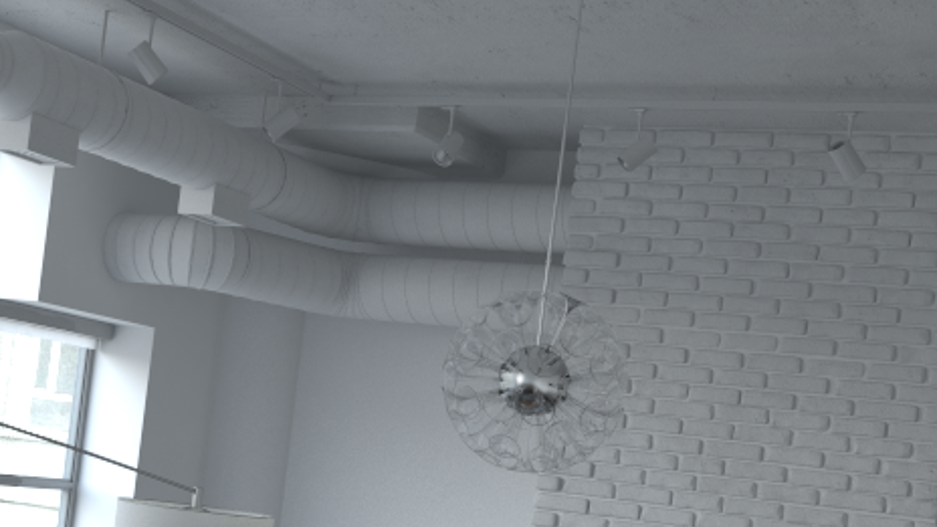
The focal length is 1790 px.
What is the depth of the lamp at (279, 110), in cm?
723.0
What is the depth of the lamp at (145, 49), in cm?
636.8
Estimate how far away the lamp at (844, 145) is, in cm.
655.5
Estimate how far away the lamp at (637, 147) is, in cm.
693.4
